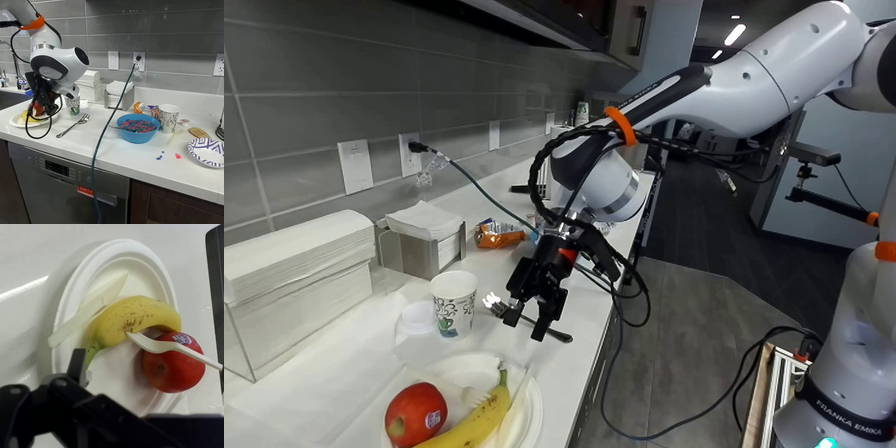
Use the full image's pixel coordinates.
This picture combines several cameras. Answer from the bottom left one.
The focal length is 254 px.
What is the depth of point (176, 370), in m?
0.296
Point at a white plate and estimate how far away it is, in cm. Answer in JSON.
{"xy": [121, 247], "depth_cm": 27.5}
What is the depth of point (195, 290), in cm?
45.2
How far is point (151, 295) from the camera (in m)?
0.336
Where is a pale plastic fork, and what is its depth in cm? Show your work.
Location: (159, 346)
Edges: (128, 338), (214, 360)
Apparent span = sqrt((214 - 128)^2 + (360 - 338)^2) = 89 px
Physical span ≈ 10.1 cm
Depth = focal length * physical span / apparent span = 254 * 10.1 / 89 = 28.8 cm
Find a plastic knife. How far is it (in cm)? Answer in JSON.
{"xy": [86, 313], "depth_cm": 24.4}
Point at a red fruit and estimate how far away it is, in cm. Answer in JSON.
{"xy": [173, 367], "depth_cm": 29.6}
